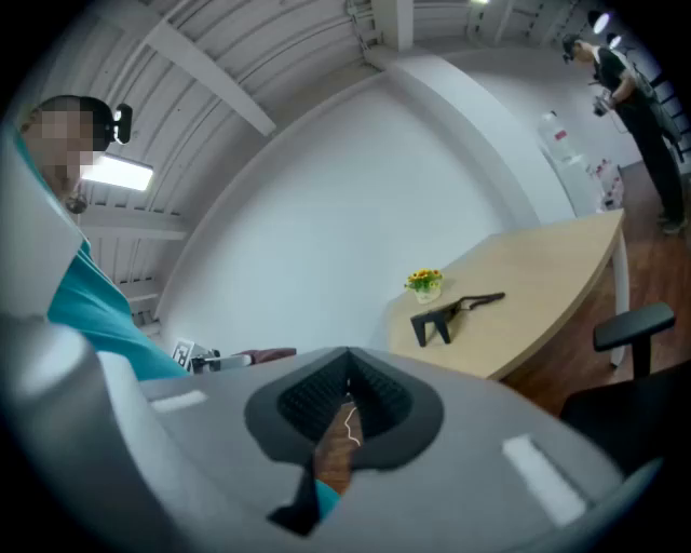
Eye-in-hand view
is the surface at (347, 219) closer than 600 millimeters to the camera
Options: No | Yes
No
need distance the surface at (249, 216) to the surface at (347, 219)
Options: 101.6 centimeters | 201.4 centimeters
101.6 centimeters
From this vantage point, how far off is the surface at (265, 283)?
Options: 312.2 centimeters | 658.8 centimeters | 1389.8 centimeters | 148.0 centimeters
148.0 centimeters
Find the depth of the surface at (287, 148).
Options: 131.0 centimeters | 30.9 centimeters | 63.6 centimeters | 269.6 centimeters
131.0 centimeters
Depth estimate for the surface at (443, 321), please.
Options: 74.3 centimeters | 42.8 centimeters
42.8 centimeters
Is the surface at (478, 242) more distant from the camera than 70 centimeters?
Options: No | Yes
Yes
